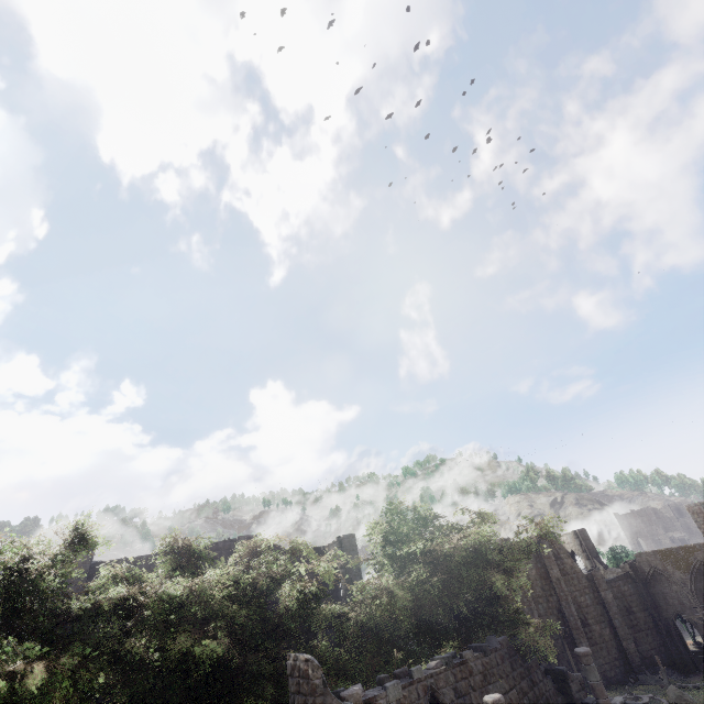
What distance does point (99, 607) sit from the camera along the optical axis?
10.9m

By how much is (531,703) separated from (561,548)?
29.1 metres

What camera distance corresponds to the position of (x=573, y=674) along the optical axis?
55.3 feet

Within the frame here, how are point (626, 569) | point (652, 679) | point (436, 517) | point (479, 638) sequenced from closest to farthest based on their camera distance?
point (479, 638) < point (436, 517) < point (652, 679) < point (626, 569)

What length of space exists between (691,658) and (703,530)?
11.8 metres

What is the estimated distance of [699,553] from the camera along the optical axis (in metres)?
35.6

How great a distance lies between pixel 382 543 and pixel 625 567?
37.1m

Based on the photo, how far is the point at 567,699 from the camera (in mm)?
16219

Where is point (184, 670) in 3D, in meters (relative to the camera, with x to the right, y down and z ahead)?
(-5.74, 10.91, 12.05)

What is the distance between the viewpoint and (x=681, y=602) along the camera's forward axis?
116ft

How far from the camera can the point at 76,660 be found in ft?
25.7

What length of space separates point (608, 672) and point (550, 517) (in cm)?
2693

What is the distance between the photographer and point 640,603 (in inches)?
1443

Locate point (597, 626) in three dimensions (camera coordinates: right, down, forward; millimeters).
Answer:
(24227, 27045, 34688)

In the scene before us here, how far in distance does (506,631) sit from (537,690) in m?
2.44

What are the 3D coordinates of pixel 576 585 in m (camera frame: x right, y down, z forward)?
(23.33, 24.24, 36.50)

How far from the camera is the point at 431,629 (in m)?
17.6

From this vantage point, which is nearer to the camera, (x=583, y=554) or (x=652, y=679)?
(x=652, y=679)

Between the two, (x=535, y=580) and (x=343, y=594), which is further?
(x=535, y=580)

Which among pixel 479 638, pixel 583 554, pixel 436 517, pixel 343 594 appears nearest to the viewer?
pixel 479 638

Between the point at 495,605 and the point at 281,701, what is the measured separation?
10439 mm

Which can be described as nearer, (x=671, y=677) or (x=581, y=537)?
(x=671, y=677)

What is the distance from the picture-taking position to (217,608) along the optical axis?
11961 millimetres
